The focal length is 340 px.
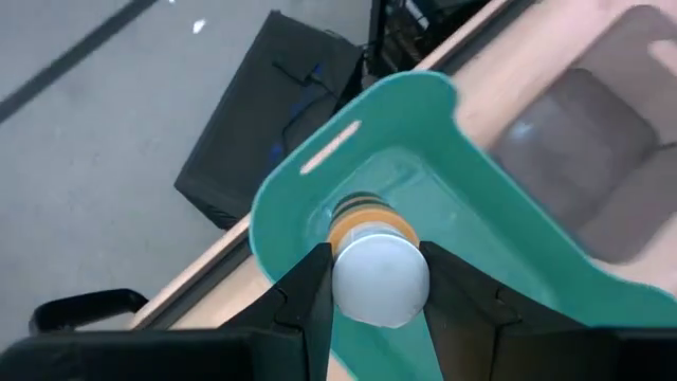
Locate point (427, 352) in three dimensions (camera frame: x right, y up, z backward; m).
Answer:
(0.082, -0.150, -0.321)

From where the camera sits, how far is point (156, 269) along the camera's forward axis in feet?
3.963

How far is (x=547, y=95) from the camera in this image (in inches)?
14.09

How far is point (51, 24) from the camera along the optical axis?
4.513ft

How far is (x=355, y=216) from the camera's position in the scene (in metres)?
0.112

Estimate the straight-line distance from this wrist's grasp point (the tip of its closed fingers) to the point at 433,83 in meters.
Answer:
0.180

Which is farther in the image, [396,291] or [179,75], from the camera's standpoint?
[179,75]

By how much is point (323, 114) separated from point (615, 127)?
1.711ft

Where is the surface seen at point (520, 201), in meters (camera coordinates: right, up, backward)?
(0.141, -0.006, -0.267)

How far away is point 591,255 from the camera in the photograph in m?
0.292

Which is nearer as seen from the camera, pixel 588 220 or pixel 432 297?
pixel 432 297

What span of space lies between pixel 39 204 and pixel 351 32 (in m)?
1.348

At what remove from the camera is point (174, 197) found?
1.251 metres

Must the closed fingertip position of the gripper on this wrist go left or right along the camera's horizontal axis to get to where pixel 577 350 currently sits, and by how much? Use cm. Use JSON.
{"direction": "right", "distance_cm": 1.9}

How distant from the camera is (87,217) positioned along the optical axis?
48.89 inches

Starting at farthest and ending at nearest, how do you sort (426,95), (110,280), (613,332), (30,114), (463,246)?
(30,114), (110,280), (463,246), (426,95), (613,332)

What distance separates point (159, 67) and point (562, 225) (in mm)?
1475

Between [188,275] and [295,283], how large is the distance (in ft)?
0.979

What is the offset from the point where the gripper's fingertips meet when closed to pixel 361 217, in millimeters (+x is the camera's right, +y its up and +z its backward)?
(-4, 11, -2)

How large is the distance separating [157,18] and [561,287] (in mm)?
1640

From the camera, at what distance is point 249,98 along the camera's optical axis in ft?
2.506

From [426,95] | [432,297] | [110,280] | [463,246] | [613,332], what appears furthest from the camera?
[110,280]

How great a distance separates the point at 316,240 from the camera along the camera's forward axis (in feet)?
1.099

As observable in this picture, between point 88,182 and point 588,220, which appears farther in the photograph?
point 88,182

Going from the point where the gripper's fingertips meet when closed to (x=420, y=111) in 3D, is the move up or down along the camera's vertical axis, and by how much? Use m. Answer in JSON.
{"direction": "up", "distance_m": 0.086}

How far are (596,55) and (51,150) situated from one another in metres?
1.657

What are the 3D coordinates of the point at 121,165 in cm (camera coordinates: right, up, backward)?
(-82.5, 10.5, -127.3)
